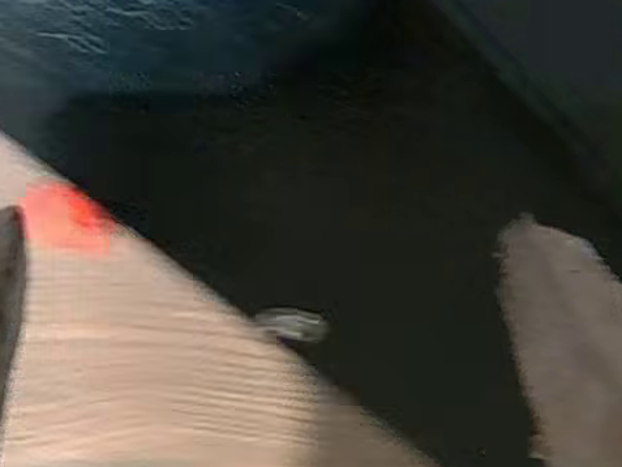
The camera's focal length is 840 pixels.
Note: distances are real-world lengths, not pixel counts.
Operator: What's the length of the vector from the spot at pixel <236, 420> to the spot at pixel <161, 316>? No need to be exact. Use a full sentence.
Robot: The spot at pixel <236, 420> and the spot at pixel <161, 316> sit about 7 centimeters from each other.
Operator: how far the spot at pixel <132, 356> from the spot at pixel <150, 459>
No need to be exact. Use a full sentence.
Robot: In the real scene, the spot at pixel <132, 356> and the spot at pixel <150, 459> are separated by 6 centimeters, point to point.
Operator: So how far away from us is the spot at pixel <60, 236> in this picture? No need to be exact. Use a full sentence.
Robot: Relative to the camera, the spot at pixel <60, 236> sits at a depth of 33 centimeters.
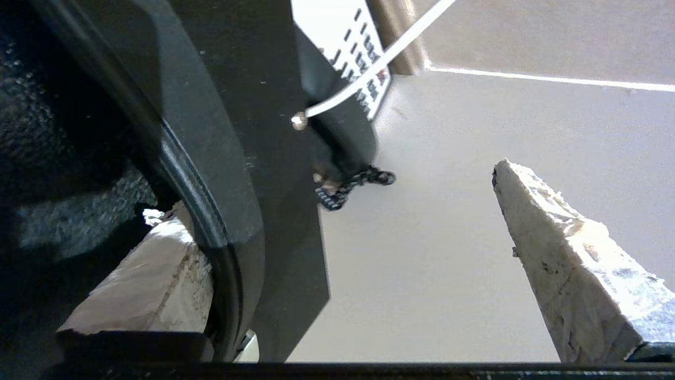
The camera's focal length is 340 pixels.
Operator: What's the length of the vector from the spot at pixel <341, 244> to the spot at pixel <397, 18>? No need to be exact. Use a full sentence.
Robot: The spot at pixel <341, 244> and the spot at pixel <397, 18> sit about 29 centimeters from each other.
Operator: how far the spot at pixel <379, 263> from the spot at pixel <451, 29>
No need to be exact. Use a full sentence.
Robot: In the real scene, the spot at pixel <379, 263> and the spot at pixel <451, 29> are separated by 27 centimeters, point to point.
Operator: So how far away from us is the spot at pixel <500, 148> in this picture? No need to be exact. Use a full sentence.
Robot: Relative to the camera, the spot at pixel <500, 148> sits at a depth of 35 centimeters.
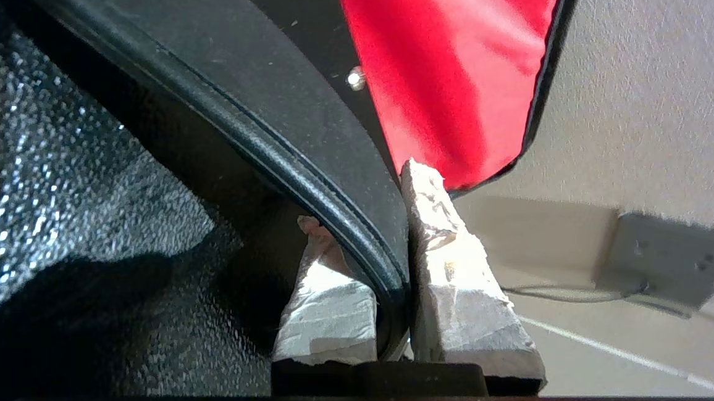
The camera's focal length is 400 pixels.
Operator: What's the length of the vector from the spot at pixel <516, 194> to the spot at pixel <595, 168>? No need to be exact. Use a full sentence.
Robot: The spot at pixel <516, 194> and the spot at pixel <595, 168> sit about 8 centimeters from each other.
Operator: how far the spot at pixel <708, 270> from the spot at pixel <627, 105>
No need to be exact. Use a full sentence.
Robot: In the real scene, the spot at pixel <708, 270> and the spot at pixel <627, 105> are separated by 21 centimeters, point to point.
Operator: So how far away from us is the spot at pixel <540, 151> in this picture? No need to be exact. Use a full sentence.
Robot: Relative to the camera, the spot at pixel <540, 151> sits at a depth of 32 centimeters.
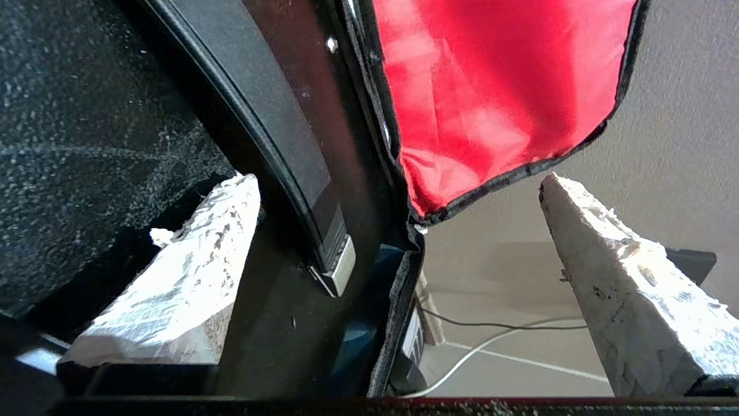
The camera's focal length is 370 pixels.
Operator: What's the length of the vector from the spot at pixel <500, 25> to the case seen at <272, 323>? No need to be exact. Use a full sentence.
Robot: The spot at pixel <500, 25> and the case seen at <272, 323> sit about 22 centimeters from each other.
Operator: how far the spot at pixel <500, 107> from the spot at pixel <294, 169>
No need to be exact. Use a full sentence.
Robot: In the real scene, the spot at pixel <500, 107> and the spot at pixel <294, 169> are separated by 18 centimeters, point to point.
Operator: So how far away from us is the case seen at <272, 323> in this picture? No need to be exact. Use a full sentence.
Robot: Relative to the camera, the case seen at <272, 323> sits at a depth of 17 centimeters.
